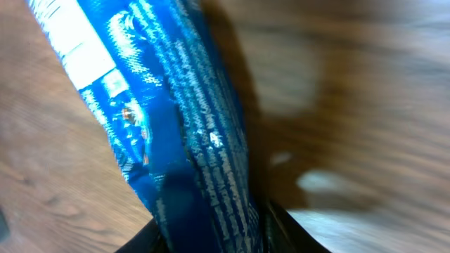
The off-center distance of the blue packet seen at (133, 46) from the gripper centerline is twenty-six millimetres left.
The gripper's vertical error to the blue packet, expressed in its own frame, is sixty-five millimetres up.
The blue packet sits sixty-seven millimetres from the camera.
